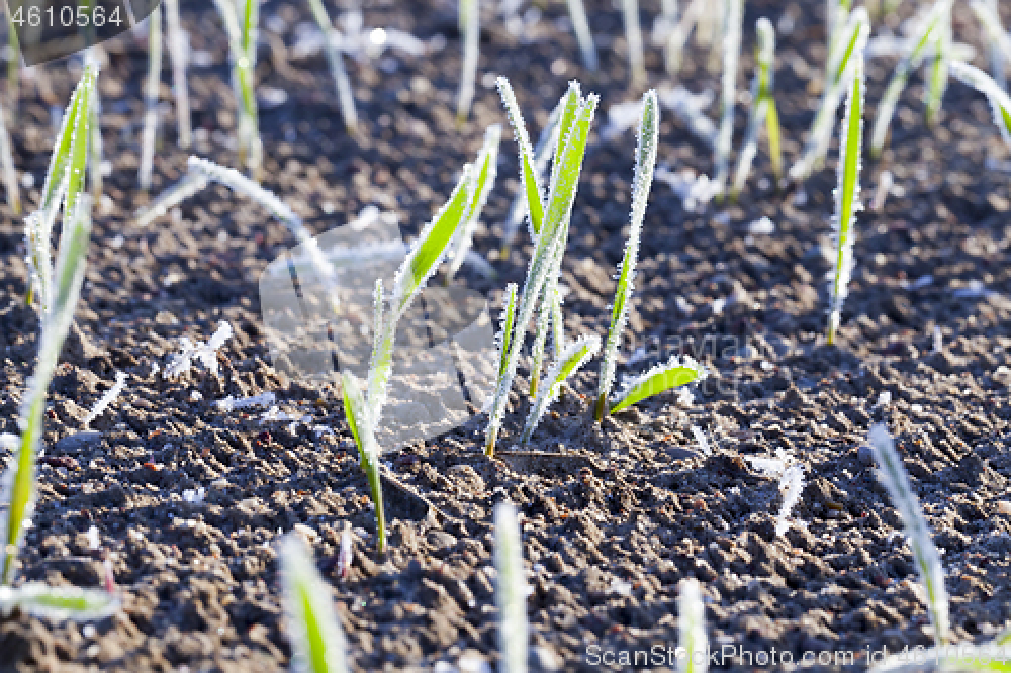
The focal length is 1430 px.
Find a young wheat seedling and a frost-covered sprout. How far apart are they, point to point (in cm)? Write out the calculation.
Young wheat seedling: at (542, 241), depth: about 32.3 cm
Frost-covered sprout: at (387, 334), depth: about 31.8 cm
Offset in the image plane: about 4.1 cm
Depth offset = 32.3 - 31.8 = 0.5 cm
Distance = sqrt(offset in the image plane^2 + depth offset^2) = sqrt(4.1^2 + 0.5^2) = 4.1 cm
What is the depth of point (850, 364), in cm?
40.0
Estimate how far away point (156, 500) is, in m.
0.318
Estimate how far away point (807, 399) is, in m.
0.379
